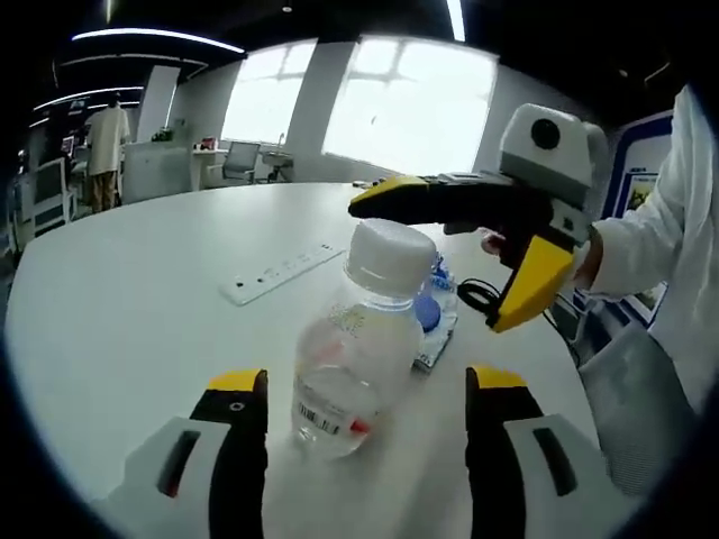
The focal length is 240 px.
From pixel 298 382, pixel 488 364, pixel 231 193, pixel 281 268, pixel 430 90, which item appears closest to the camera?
pixel 298 382

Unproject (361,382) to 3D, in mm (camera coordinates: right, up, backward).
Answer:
(-2, -48, -90)

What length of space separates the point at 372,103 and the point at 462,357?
9.173 ft

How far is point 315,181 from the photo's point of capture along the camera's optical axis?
2811 millimetres

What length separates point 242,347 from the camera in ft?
0.704

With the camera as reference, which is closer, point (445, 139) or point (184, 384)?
point (184, 384)

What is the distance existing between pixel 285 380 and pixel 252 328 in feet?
0.260

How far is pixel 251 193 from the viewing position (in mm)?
764

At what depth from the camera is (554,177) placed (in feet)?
0.376

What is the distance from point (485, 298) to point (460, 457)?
393mm

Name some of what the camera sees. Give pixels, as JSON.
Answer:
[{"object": "desk", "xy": [135, 326]}]

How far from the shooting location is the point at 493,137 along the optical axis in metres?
1.865

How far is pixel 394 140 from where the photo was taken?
2313mm

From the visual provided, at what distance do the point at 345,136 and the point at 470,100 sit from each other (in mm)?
1493

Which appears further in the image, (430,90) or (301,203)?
(430,90)

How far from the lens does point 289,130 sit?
2.725m

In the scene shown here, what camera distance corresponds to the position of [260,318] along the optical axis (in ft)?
0.860

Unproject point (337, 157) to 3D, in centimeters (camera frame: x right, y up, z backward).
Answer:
(-34.8, 130.7, -261.3)
